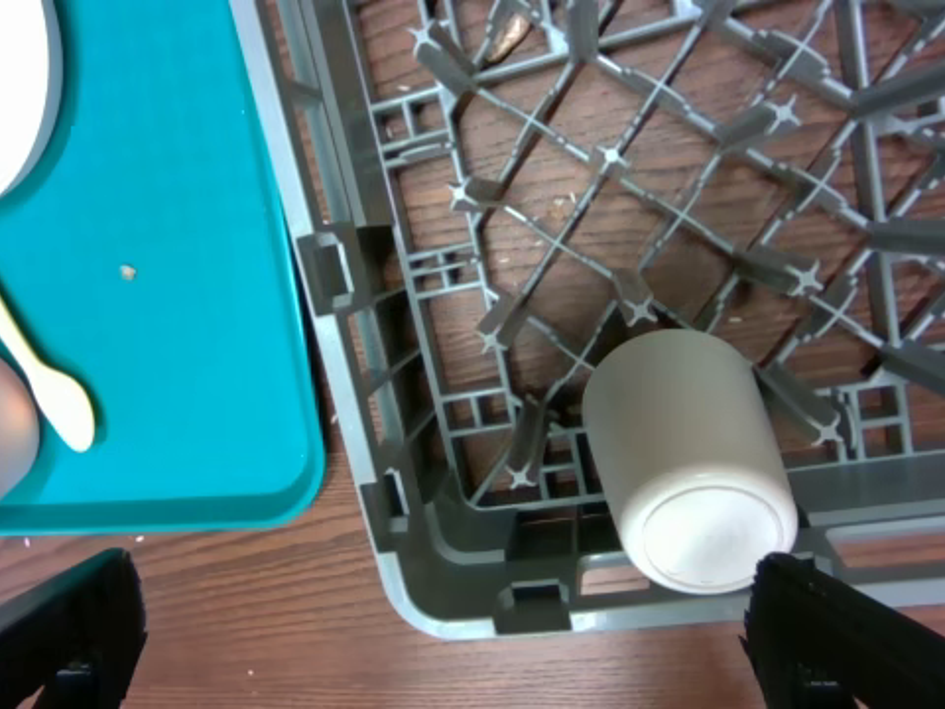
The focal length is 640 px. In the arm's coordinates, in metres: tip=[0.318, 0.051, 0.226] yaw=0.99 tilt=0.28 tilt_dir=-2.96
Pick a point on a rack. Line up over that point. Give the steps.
Rack: pixel (408, 532)
Spot straight below the gripper: (534, 322)
Error right in the picture ≈ -0.043 m
Error up in the picture ≈ -0.076 m
Picture right, in the arm's axes = (cos(yaw), sin(yaw)) = (cos(0.99), sin(0.99)) = (0.549, 0.836)
Picture up, in the arm's axes = (-sin(yaw), cos(yaw)) = (-0.836, 0.549)
Move = error right × picture right + error up × picture up = -0.043 × (0.549, 0.836) + (-0.076) × (-0.836, 0.549) = (0.040, -0.078) m
Goal = tip + move = (0.318, 0.051) + (0.040, -0.078) = (0.358, -0.027) m
Length of the move = √(0.040² + (-0.078)²) = 0.088 m
Lined up already (within 0.02 m)? 0.088 ≥ 0.02, so no
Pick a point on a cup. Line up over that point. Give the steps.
Cup: pixel (684, 457)
Spot straight below the gripper: (534, 322)
Error right in the picture ≈ 0.054 m
Error up in the picture ≈ -0.024 m
Picture right, in the arm's axes = (cos(yaw), sin(yaw)) = (cos(0.99), sin(0.99)) = (0.549, 0.836)
Picture up, in the arm's axes = (-sin(yaw), cos(yaw)) = (-0.836, 0.549)
Move = error right × picture right + error up × picture up = 0.054 × (0.549, 0.836) + (-0.024) × (-0.836, 0.549) = (0.050, 0.032) m
Goal = tip + move = (0.318, 0.051) + (0.050, 0.032) = (0.368, 0.083) m
Length of the move = √(0.050² + 0.032²) = 0.059 m
Lined up already (within 0.02 m)? 0.059 ≥ 0.02, so no
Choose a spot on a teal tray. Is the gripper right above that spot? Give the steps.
Teal tray: pixel (213, 296)
Spot straight below the gripper: (534, 322)
Error right in the picture ≈ -0.175 m
Error up in the picture ≈ 0.005 m
Picture right, in the arm's axes = (cos(yaw), sin(yaw)) = (cos(0.99), sin(0.99)) = (0.549, 0.836)
Picture up, in the arm's axes = (-sin(yaw), cos(yaw)) = (-0.836, 0.549)
Move = error right × picture right + error up × picture up = -0.175 × (0.549, 0.836) + 0.005 × (-0.836, 0.549) = (-0.100, -0.144) m
Goal = tip + move = (0.318, 0.051) + (-0.100, -0.144) = (0.218, -0.093) m
Length of the move = √((-0.100)² + (-0.144)²) = 0.175 m
Lined up (within 0.02 m)? 0.175 ≥ 0.02, so no
